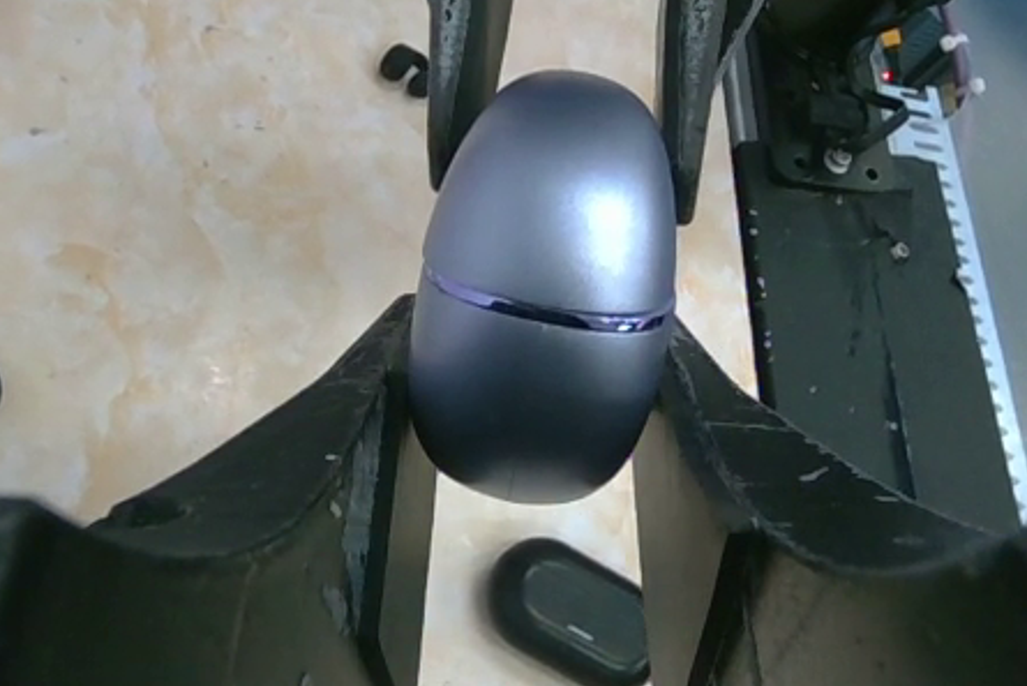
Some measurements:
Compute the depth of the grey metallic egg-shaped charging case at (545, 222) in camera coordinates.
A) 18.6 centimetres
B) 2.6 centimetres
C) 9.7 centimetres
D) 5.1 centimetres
C)
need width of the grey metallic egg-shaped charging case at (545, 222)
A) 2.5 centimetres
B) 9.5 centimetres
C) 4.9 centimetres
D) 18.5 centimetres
A)
